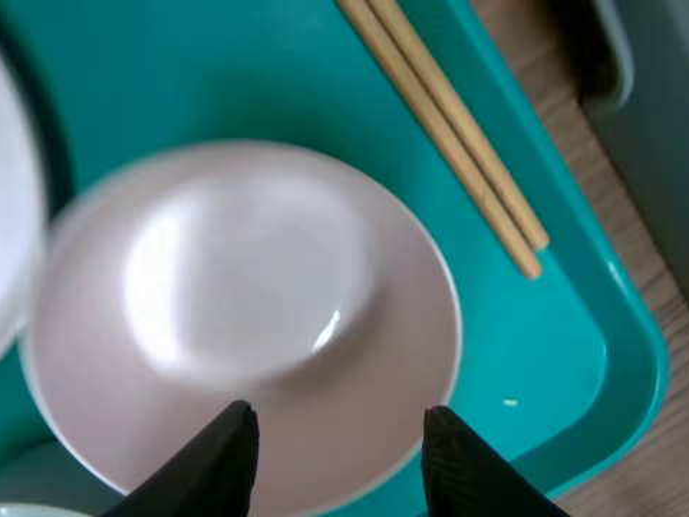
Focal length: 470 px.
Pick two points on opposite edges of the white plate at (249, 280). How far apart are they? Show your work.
Real span ≈ 12.2 cm
Opposite edges: (42, 290), (458, 363)
Span in the image = √((458 - 42)² + (363 - 290)²) = 422 px
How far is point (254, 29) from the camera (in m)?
0.15
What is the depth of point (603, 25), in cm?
12.2
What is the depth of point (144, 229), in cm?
15.7
